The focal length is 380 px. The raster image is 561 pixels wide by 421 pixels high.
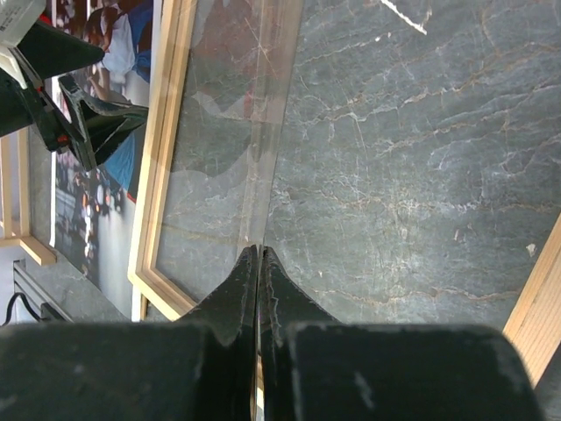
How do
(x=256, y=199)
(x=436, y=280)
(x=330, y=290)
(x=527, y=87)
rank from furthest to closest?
(x=256, y=199)
(x=330, y=290)
(x=436, y=280)
(x=527, y=87)

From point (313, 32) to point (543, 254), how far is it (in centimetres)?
18.4

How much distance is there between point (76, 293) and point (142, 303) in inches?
8.36

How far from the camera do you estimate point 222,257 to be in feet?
1.080

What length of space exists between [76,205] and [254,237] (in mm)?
357

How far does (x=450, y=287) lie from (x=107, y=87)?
0.420m

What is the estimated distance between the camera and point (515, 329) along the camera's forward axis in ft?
0.593

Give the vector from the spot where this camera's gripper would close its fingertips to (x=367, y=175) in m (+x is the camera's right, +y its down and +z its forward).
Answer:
(0.061, -0.038, 0.084)

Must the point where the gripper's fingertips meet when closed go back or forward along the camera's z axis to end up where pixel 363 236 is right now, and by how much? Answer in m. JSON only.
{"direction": "forward", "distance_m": 0.089}

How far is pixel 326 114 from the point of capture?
0.816 feet

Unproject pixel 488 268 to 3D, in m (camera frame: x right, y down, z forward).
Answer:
(0.104, 0.029, 0.194)

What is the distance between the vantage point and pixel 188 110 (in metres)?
0.344

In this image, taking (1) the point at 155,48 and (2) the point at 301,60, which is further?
(1) the point at 155,48

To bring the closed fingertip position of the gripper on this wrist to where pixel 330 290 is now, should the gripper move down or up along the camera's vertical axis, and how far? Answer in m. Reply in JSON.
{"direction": "down", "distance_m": 0.037}

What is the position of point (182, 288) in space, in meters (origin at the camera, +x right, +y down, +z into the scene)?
(-0.097, 0.078, 0.370)

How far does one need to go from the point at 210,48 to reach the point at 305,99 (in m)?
0.113

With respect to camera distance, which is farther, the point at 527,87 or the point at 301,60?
the point at 301,60

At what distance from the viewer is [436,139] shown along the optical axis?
20.5cm

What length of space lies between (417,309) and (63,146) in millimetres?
309

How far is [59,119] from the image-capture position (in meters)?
0.299

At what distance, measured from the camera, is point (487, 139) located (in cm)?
19.0

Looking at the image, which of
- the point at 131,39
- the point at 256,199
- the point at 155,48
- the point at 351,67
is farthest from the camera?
the point at 131,39

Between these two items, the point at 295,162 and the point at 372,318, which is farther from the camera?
the point at 295,162

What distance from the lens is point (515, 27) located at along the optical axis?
0.179m

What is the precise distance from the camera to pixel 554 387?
18.0cm

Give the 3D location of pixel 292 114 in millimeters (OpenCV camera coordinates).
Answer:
(8, -67, 266)

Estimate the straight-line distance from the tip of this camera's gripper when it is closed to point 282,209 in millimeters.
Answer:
132
